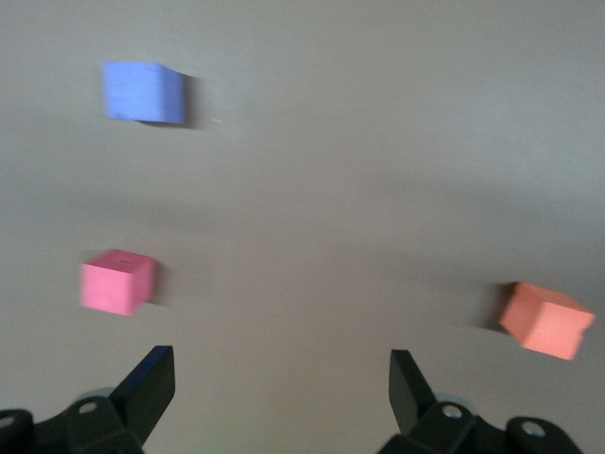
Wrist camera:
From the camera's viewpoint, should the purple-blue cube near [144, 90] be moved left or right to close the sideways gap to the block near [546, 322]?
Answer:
right
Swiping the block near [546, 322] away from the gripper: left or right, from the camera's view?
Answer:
right
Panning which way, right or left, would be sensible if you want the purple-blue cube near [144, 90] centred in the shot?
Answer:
left
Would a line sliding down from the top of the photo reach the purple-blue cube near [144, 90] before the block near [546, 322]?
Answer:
yes
